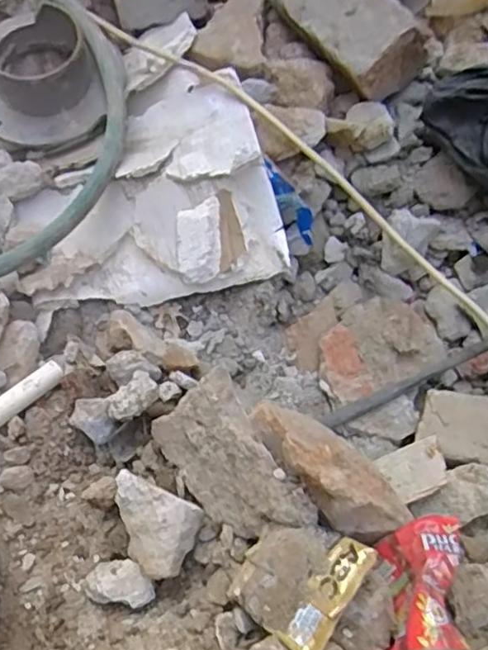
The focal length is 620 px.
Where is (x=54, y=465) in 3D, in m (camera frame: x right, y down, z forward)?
(-0.176, 0.131, 0.558)

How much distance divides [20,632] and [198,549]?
164 mm

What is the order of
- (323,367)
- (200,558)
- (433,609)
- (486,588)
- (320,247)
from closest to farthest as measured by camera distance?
(433,609), (486,588), (200,558), (323,367), (320,247)

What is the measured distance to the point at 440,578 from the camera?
392 millimetres

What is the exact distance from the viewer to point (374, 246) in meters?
0.679

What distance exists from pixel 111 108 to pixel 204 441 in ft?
1.178

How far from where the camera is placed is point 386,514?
44.1 centimetres

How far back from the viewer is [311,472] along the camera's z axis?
44.3 centimetres

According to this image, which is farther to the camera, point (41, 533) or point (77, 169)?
point (77, 169)

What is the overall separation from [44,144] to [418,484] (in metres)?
0.515

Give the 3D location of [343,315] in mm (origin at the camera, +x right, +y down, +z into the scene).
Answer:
(100, -6, 649)

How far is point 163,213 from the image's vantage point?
0.622 m

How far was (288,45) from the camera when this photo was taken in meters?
0.740

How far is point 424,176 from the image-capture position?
0.703 metres

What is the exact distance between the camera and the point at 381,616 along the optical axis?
16.07 inches

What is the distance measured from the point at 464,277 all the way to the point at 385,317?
0.097 m

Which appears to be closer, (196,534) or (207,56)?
(196,534)

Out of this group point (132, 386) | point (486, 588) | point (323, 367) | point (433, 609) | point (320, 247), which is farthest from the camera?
point (320, 247)

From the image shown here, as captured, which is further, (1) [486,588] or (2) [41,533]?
(2) [41,533]

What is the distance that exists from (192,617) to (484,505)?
25.0 centimetres

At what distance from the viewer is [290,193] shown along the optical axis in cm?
62.5

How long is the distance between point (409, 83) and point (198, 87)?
0.220 metres

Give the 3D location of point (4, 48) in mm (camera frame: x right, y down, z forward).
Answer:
(-261, -295, 709)
